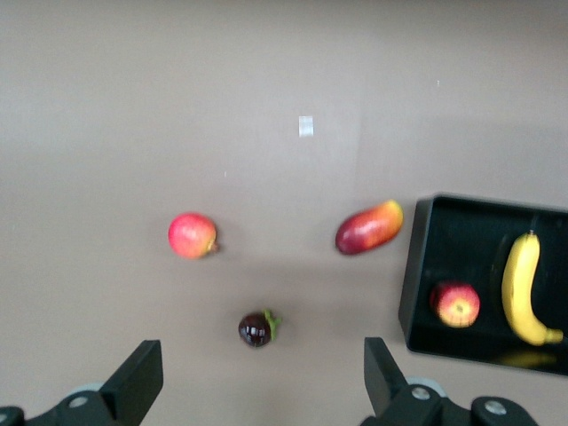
What distance is the small dark fruit located at (257, 326) from the robot's fingertips, in cm? Tell me briefly. -> Approximately 42.9 cm.
How far forward until the jaws are level with the pinkish-red round fruit located at (192, 234), in cm? Tell me briefly. -> 39.0 cm in the pointing direction.
Camera view: the pinkish-red round fruit located at (192, 234) left or right of the gripper? Tell me briefly. -> Easy: left.
